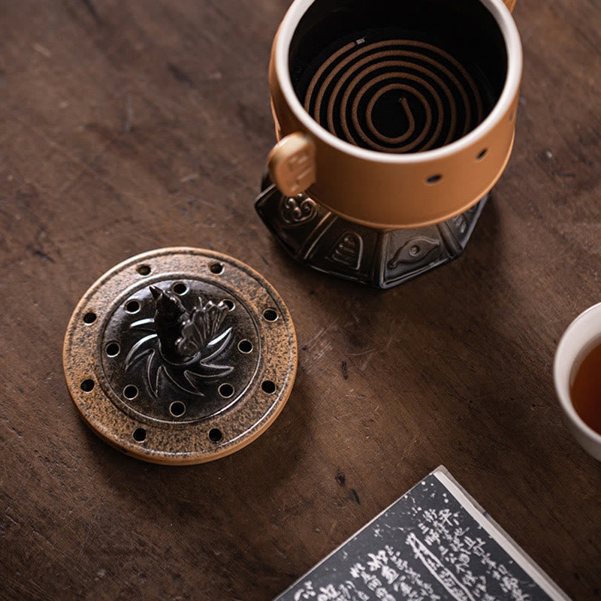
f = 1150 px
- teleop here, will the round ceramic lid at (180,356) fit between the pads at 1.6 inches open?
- No.
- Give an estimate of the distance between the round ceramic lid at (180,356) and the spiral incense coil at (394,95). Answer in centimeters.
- 13.9 centimeters.
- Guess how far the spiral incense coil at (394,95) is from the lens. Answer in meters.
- 0.472 meters.
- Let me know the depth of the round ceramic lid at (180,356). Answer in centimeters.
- 47.6 centimeters.
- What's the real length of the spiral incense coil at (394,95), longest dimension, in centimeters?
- 7.2 centimeters.
